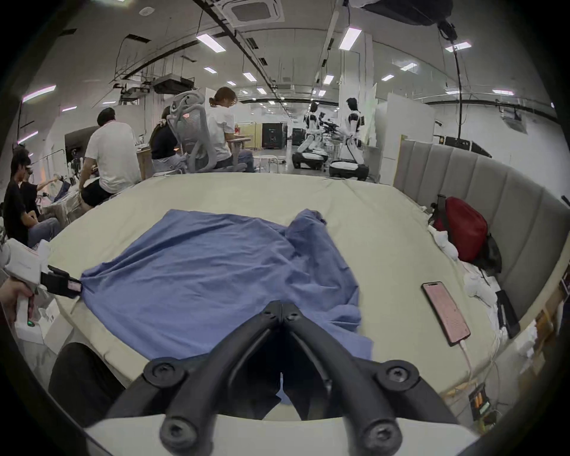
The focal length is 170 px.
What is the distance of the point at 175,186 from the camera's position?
849mm

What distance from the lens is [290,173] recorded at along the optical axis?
3.226 m

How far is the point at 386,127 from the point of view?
2220 mm

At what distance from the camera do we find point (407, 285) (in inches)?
11.55

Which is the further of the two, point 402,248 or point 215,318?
point 402,248

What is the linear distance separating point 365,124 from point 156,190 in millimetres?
3260

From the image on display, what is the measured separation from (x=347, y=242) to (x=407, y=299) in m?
0.214

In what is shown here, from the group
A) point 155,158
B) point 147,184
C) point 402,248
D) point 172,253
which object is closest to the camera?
point 172,253

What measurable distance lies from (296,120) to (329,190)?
6991mm

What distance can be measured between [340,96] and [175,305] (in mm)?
6355

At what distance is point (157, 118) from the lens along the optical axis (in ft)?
15.507

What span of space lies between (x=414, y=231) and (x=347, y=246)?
1.029 ft

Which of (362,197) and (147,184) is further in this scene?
(147,184)

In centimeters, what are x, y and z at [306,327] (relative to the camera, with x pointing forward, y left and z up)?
(7.5, -1.1, -5.0)

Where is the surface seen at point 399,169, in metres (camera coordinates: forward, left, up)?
(0.907, -0.754, 0.390)

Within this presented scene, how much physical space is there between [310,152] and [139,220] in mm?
3847

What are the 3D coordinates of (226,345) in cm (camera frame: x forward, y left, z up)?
(6.2, 2.6, -5.3)

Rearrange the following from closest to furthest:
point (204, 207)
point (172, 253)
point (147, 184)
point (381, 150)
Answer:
point (172, 253) < point (204, 207) < point (147, 184) < point (381, 150)

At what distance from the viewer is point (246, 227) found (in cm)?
46.4

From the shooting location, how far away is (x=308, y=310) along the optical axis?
25.1 cm

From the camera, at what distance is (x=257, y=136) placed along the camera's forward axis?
247.98 inches

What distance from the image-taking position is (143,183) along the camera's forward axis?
3.249 ft

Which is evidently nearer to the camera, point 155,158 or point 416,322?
point 416,322
